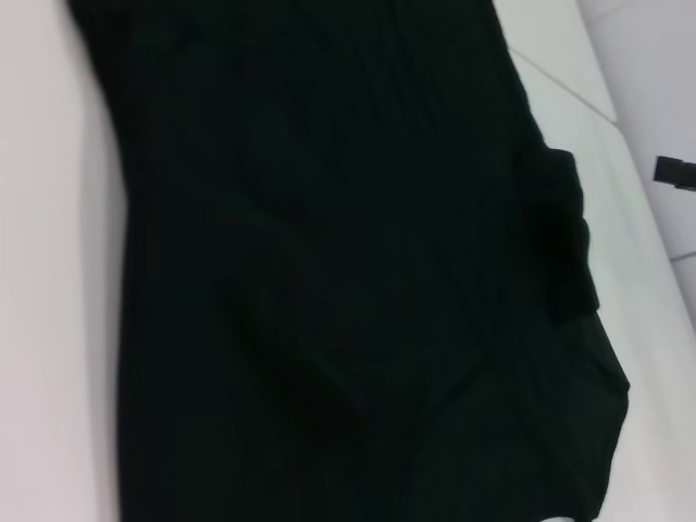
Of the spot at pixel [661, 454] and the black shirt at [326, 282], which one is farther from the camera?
The more distant is the spot at pixel [661, 454].
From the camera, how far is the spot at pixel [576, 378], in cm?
51.8cm.
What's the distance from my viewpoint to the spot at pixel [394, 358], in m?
I'd estimate 0.342m.
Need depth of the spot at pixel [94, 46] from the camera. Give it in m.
I'd say 0.263m.
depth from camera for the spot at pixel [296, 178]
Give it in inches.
Maybe 12.9in.
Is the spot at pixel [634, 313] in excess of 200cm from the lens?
No
